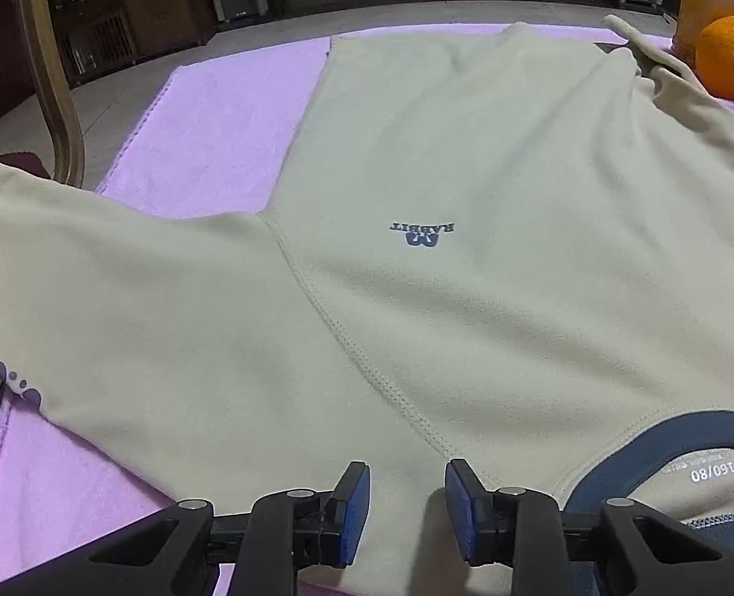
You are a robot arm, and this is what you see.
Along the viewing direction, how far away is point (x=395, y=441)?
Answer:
17.6 cm.
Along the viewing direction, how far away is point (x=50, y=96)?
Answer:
36.6 cm.
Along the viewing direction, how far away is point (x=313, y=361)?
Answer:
20.4 cm.
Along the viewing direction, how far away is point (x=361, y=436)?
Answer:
17.9 cm.
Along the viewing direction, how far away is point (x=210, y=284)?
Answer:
23.0 cm.
